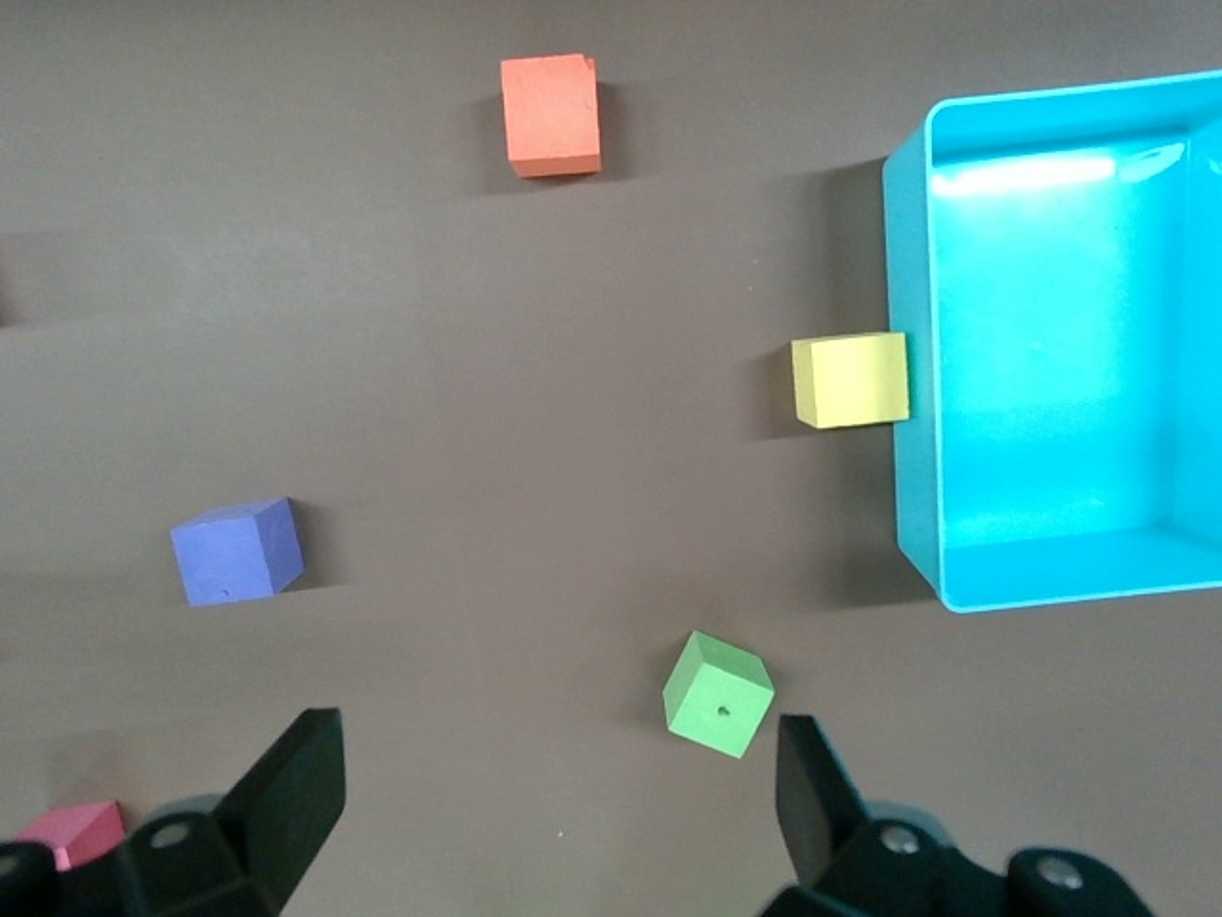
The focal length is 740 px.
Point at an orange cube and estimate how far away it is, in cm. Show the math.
Location: (548, 94)
Endpoints: (504, 119), (596, 112)
Size in pixels = √((596 - 504)² + (119 - 112)²) = 92 px
Physical size ≈ 5.9 cm
Depth = focal length · physical size / size in pixels = 740 · 5.9 / 92 = 47.5 cm
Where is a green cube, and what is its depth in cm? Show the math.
Location: (718, 688)
Endpoints: (670, 674), (762, 716)
Size in pixels = √((762 - 670)² + (716 - 674)²) = 101 px
Physical size ≈ 7.8 cm
Depth = focal length · physical size / size in pixels = 740 · 7.8 / 101 = 57.1 cm
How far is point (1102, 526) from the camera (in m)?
0.58
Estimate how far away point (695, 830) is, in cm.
63.0
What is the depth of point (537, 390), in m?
0.56
